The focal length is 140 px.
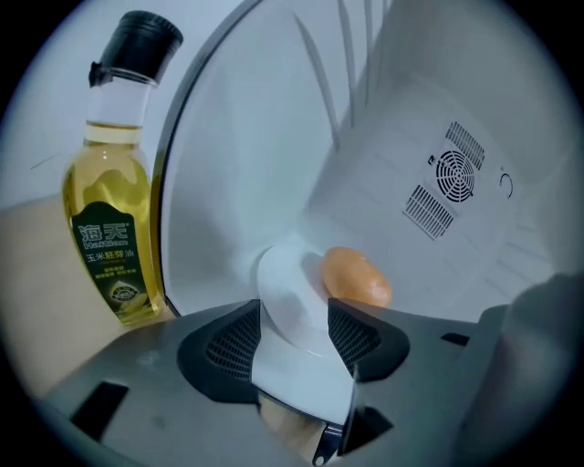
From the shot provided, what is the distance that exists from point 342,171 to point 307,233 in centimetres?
11.4

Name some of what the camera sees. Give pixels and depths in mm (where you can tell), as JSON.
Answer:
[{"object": "orange food", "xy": [355, 276], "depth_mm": 125}, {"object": "white plate", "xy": [284, 283]}]

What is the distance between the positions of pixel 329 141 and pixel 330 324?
0.538 ft

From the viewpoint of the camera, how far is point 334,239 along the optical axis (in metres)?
0.220

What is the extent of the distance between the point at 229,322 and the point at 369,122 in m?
0.263

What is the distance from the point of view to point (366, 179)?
18.1 cm

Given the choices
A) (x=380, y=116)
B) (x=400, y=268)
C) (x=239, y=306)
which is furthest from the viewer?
(x=400, y=268)

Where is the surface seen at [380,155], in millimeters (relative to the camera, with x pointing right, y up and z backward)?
(125, 112, -165)

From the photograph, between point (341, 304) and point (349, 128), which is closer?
point (341, 304)

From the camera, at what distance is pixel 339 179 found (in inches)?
7.56

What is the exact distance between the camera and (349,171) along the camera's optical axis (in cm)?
18.5

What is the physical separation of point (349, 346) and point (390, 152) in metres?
0.232

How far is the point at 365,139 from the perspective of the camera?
0.164 meters

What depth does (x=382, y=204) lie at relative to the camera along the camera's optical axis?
0.181 meters

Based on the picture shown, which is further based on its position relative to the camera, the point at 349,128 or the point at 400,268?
the point at 400,268

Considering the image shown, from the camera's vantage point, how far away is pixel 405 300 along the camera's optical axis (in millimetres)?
190

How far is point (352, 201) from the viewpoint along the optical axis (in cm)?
19.6

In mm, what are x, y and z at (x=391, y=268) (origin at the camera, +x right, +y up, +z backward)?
(160, -59, -193)
